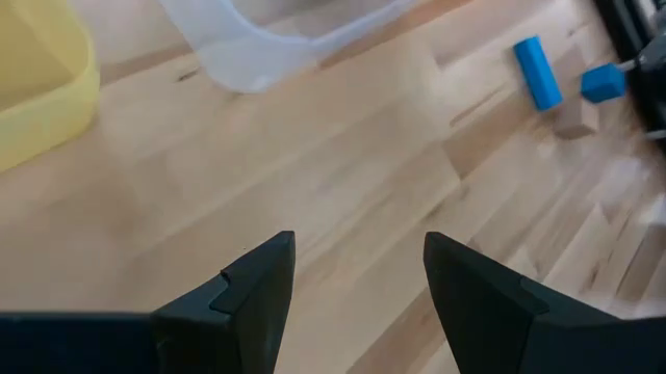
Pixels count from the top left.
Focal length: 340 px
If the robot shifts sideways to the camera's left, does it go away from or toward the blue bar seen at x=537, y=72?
away from
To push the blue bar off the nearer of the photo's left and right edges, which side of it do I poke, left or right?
left
